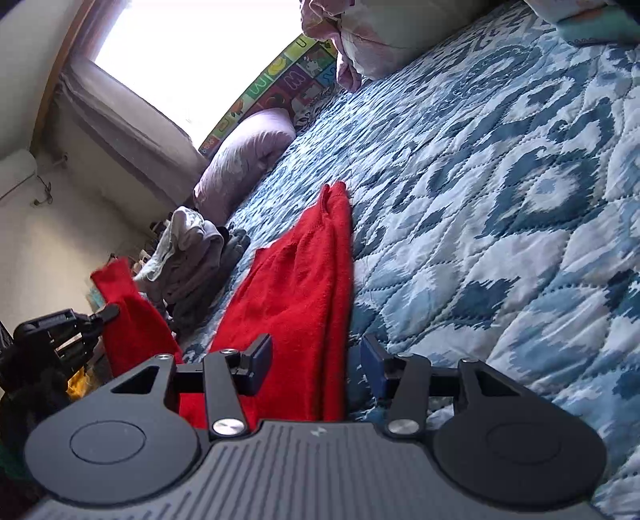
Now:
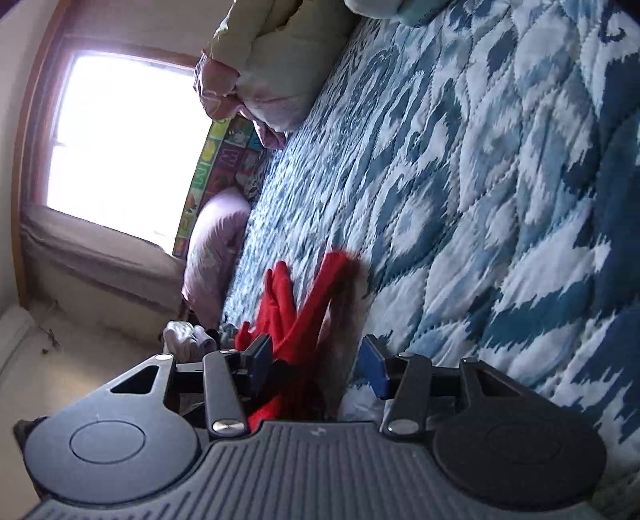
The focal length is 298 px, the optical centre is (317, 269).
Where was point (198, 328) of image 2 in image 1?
[208, 222]
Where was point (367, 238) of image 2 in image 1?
[488, 186]
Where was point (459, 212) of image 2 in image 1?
[604, 200]
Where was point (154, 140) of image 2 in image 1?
[227, 36]
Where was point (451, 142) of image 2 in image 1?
[603, 143]
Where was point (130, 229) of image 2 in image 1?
[167, 111]
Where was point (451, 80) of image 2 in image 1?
[607, 99]
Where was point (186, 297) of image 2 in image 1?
[197, 194]
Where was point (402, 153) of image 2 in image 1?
[542, 131]
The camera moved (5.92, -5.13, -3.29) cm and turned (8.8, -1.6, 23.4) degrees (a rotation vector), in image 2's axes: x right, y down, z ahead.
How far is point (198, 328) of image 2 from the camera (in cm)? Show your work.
Same point in image 1: (208, 222)
Lens distortion: too large to triangulate
Estimated depth: about 65.0 cm
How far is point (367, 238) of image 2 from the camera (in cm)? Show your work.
Same point in image 1: (488, 186)
Lens distortion: too large to triangulate
Estimated depth: about 21.7 cm
